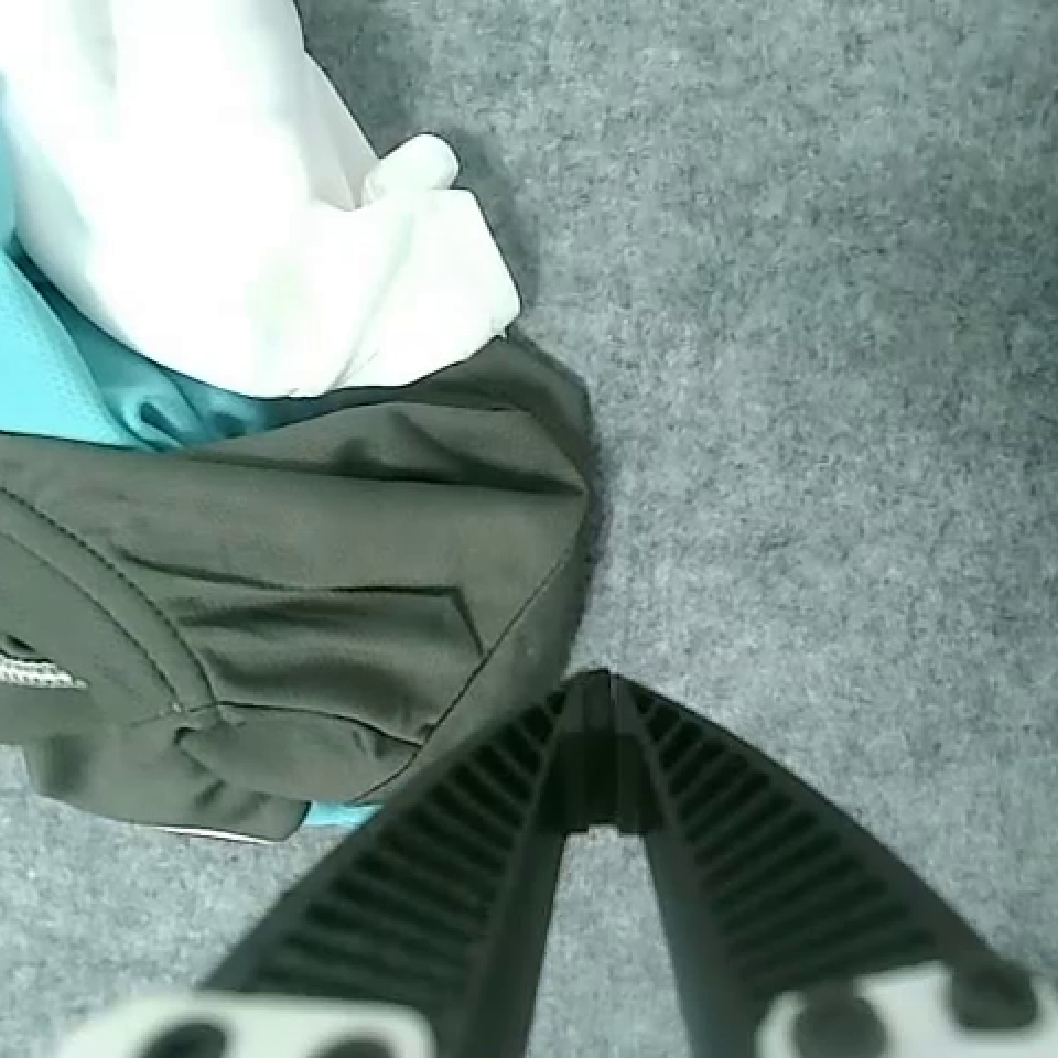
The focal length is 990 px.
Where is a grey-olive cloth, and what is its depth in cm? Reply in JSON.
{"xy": [232, 633], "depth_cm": 20.3}
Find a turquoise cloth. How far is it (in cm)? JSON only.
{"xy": [51, 375], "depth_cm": 19.0}
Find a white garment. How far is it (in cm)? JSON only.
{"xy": [214, 210], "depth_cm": 19.9}
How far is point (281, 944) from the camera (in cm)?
8.2
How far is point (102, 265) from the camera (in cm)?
19.8
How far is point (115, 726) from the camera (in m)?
0.21
